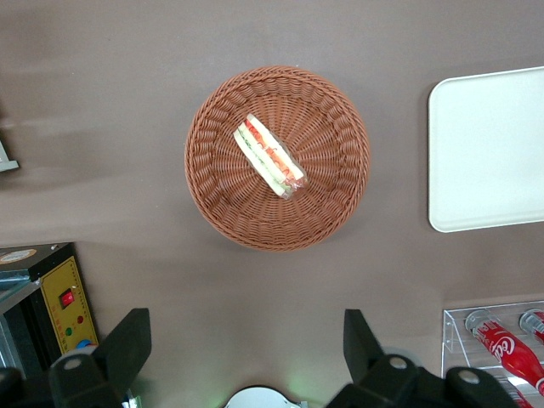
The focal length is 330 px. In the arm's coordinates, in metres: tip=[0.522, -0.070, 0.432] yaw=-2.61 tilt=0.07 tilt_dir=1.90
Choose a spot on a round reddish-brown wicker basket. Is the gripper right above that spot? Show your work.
Round reddish-brown wicker basket: at (220, 189)
Where the gripper would land: (269, 180)
Gap right in the image ≈ -0.085 m
Gap up in the image ≈ -0.014 m
Image right, in the arm's axes = (cos(yaw), sin(yaw)) = (cos(-2.61), sin(-2.61)) = (-0.862, -0.507)
Image up, in the arm's axes = (-sin(yaw), cos(yaw)) = (0.507, -0.862)
Move = gap right * image right + gap up * image up = -0.085 * (-0.862, -0.507) + (-0.014) * (0.507, -0.862) = (0.066, 0.055) m
Goal = tip + move = (0.522, -0.070) + (0.066, 0.055) = (0.588, -0.015) m
Length of the move = sqrt(0.066^2 + 0.055^2) = 0.086 m
Lined up (within 0.02 m)? 0.086 >= 0.02, so no
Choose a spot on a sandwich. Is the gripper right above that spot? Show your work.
Sandwich: at (270, 156)
Where the gripper would land: (269, 180)
Gap right in the image ≈ 0.005 m
Gap up in the image ≈ 0.049 m
Image right, in the arm's axes = (cos(yaw), sin(yaw)) = (cos(-2.61), sin(-2.61)) = (-0.862, -0.507)
Image up, in the arm's axes = (-sin(yaw), cos(yaw)) = (0.507, -0.862)
Move = gap right * image right + gap up * image up = 0.005 * (-0.862, -0.507) + 0.049 * (0.507, -0.862) = (0.021, -0.045) m
Goal = tip + move = (0.522, -0.070) + (0.021, -0.045) = (0.543, -0.115) m
Length of the move = sqrt(0.021^2 + (-0.045)^2) = 0.050 m
Lined up (within 0.02 m)? 0.050 >= 0.02, so no
